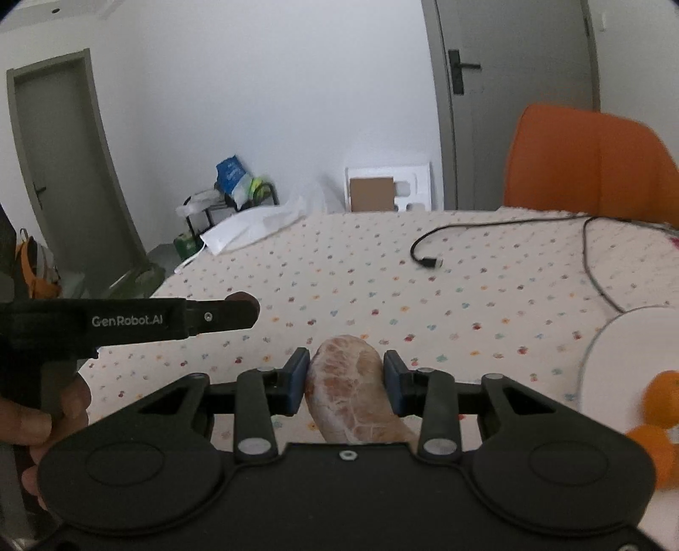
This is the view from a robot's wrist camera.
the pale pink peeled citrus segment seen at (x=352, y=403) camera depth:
4.0 in
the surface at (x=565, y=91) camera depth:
41.6 in
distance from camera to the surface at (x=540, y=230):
13.8 in
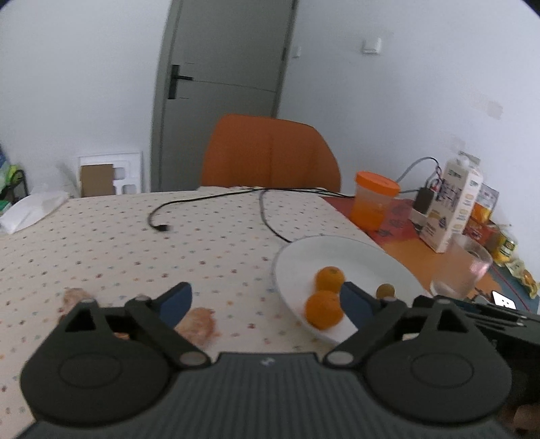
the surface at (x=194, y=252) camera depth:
13.3 in
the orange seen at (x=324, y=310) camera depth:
9.1 in
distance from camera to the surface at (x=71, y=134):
45.6 in
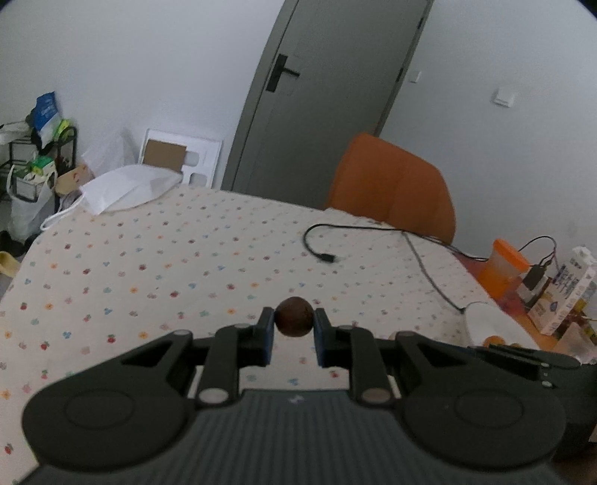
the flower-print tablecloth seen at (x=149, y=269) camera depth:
9.2 in
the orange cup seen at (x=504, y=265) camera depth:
17.5 in
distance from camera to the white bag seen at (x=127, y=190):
11.1 in
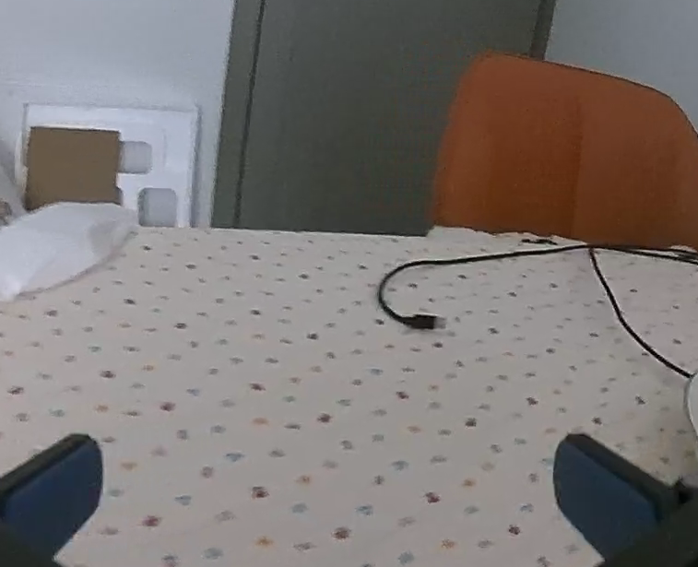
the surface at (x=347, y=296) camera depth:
20.3 in
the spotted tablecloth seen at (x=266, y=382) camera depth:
15.9 in
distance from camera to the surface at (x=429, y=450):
14.6 in
